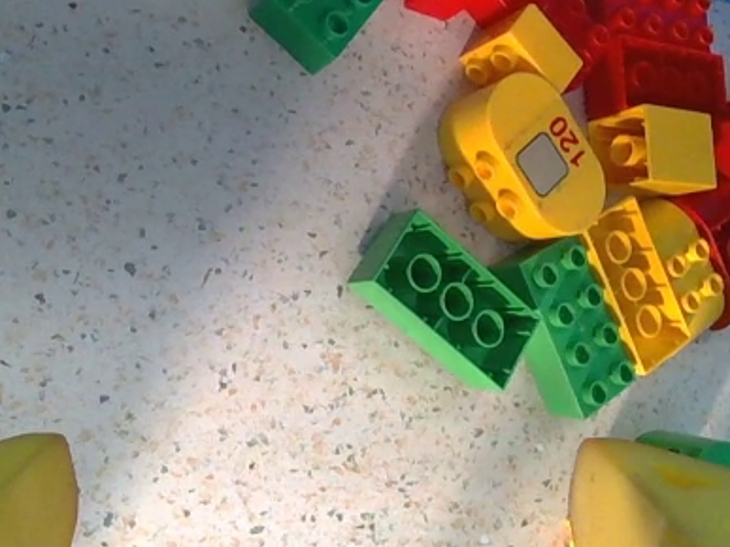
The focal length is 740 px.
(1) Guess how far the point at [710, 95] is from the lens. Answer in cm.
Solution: Its depth is about 32.8 cm.
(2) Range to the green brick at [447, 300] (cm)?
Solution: Close to 26.5 cm.
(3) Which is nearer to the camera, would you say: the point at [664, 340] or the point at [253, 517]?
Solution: Should be the point at [253, 517].
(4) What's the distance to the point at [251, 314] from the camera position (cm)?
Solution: 24.3 cm or so.
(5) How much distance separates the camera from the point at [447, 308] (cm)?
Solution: Somewhere near 26.4 cm.
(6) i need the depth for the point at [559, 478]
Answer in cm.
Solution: Depth: 30.0 cm.
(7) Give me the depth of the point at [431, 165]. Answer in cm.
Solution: Roughly 28.1 cm.
